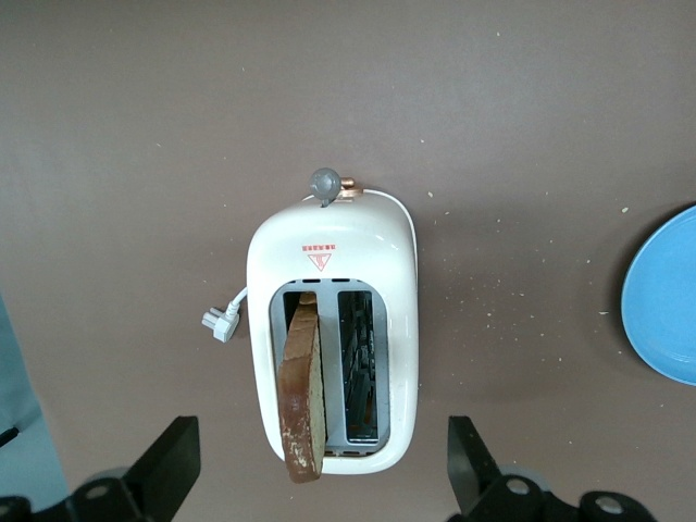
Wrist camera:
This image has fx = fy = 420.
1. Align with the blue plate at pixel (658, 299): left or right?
Right.
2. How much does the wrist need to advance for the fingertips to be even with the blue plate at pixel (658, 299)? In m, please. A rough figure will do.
0.27 meters.
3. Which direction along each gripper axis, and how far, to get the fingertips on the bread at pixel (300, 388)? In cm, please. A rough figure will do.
2 centimeters left, 2 centimeters down and 9 centimeters forward.
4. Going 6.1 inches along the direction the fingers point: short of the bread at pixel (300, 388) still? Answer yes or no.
No.
